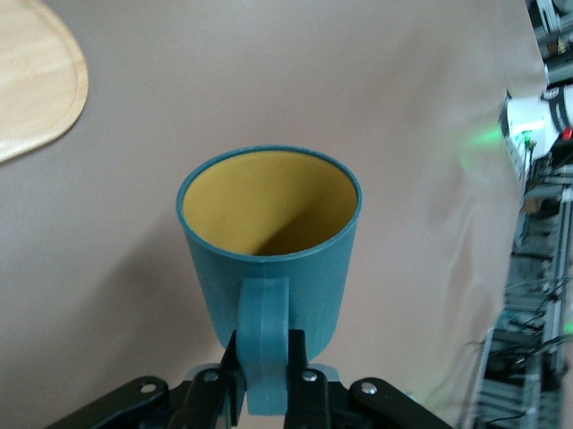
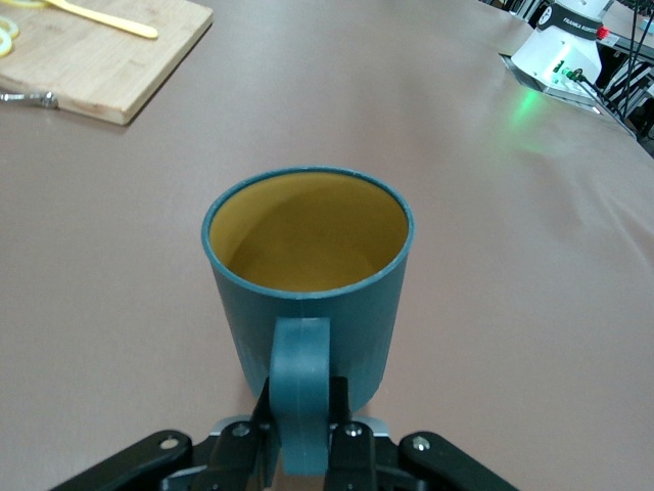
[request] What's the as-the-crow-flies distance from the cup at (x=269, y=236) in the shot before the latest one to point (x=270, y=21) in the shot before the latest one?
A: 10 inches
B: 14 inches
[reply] B: 14 inches
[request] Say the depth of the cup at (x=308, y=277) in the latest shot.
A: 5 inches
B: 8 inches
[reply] B: 8 inches
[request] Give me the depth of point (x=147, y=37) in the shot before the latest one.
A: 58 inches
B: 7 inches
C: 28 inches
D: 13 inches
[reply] D: 13 inches
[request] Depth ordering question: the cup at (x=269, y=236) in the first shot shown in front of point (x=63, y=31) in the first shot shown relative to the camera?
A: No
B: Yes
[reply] B: Yes
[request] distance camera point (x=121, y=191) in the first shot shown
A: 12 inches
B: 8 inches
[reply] A: 12 inches
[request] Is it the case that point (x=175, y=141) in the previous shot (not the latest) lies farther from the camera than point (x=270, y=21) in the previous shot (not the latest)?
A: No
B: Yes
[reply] A: No
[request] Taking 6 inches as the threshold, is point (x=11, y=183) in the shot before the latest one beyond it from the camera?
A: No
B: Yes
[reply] B: Yes
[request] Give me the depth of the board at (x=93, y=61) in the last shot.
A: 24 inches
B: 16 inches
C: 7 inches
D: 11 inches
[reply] B: 16 inches
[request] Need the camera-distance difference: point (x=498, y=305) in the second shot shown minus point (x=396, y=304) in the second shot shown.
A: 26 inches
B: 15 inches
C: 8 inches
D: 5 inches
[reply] C: 8 inches
